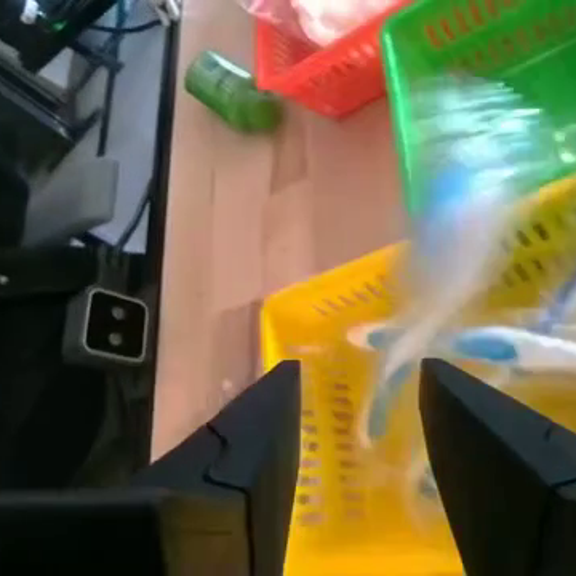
Prompt: In the camera image, which side of the small green bottle at <218, 82>, right or left, is the one nearer the gripper?
Response: Right.

Prompt: If the small green bottle at <218, 82> were moved farther out on its current side of the gripper, which way would it go in the image, left or right?
Response: Left.

